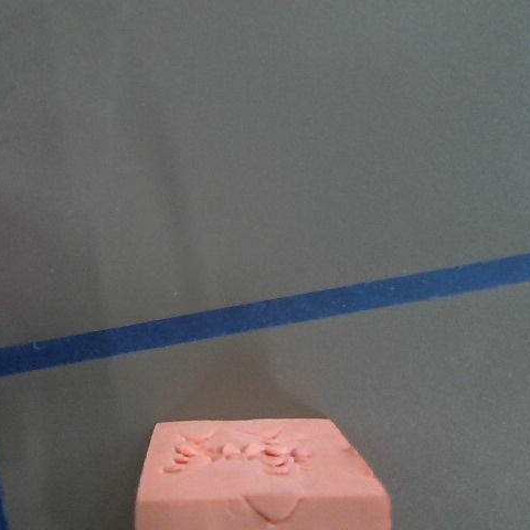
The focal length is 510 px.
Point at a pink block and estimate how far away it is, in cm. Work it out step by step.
Location: (252, 474)
Endpoints: (141, 474), (372, 474)
Span in pixels = 372 - 141 = 231 px
Physical span ~ 6.0 cm
Depth = focal length * physical span / span in pixels = 510 * 6.0 / 231 = 13.2 cm
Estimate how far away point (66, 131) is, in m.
0.179
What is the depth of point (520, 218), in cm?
18.2
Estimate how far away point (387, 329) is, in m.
0.182
